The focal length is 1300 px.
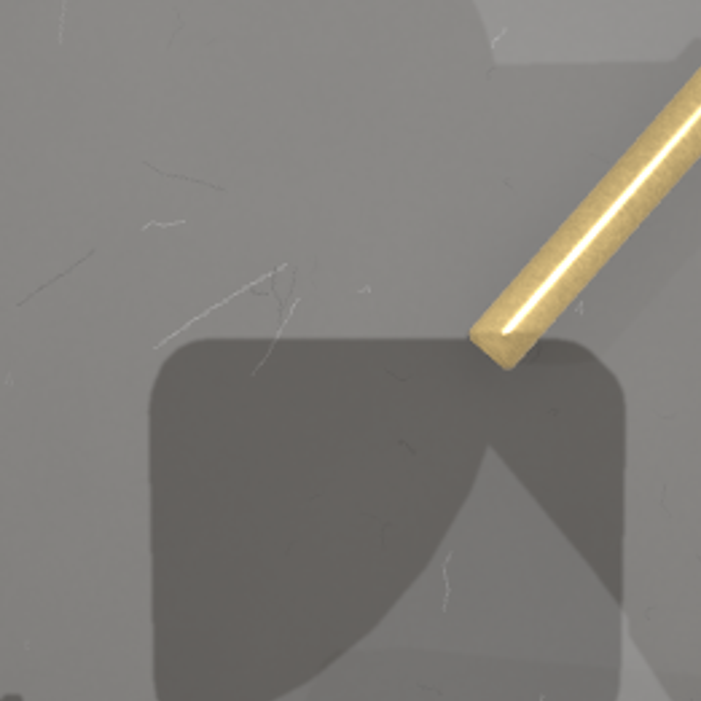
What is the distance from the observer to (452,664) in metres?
0.126

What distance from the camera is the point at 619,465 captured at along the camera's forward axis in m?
0.125

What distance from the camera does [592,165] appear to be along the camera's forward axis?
0.122 meters

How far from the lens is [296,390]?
124 millimetres

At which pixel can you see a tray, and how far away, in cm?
[221,417], 12.4 cm

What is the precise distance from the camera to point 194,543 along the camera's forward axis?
0.411 ft

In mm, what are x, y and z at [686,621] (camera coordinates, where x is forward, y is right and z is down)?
(126, 33, 27)

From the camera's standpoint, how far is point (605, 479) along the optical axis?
0.409ft

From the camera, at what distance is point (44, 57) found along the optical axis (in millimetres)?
122

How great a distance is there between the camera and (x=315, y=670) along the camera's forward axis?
0.414 feet
